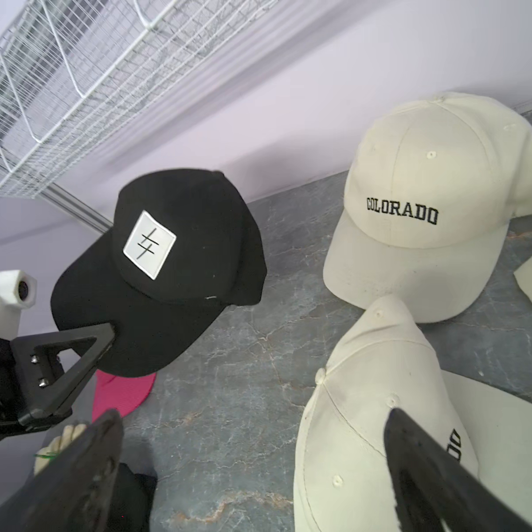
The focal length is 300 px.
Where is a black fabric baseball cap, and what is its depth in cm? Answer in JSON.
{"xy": [175, 263], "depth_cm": 27.5}
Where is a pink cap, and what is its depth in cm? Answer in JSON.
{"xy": [119, 392], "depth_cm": 51.6}
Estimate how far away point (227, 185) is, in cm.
29.6
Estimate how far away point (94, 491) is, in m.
0.08
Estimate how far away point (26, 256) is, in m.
0.69
